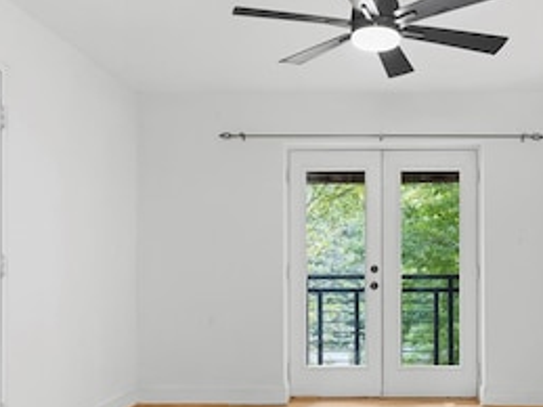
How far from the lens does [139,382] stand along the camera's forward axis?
5.29 metres

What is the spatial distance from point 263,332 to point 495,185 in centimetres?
219

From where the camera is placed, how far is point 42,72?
411 cm

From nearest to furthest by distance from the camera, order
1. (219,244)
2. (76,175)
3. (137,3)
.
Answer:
(137,3) → (76,175) → (219,244)

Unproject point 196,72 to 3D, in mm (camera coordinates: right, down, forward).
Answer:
(-512, -928, 4894)

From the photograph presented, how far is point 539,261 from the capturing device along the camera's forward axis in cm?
485

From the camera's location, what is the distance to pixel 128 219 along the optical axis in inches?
208

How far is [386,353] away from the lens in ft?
16.9

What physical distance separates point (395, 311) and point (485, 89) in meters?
1.91

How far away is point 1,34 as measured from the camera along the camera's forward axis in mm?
3686

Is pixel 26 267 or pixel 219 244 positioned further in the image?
pixel 219 244

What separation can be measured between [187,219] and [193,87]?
104cm

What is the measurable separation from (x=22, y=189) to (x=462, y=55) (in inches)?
110

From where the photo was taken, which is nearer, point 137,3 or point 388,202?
point 137,3

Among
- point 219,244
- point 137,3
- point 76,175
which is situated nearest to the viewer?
point 137,3

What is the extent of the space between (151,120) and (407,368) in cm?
289

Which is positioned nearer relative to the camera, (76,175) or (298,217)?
(76,175)

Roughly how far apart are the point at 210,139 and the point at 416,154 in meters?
1.67

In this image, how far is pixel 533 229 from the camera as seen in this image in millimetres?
4883

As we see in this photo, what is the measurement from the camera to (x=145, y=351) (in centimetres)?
532

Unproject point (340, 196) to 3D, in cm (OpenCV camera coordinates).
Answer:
(59, -5, 536)

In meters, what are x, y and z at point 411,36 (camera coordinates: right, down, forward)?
(0.66, -0.76, 2.99)

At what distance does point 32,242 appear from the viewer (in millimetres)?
3925
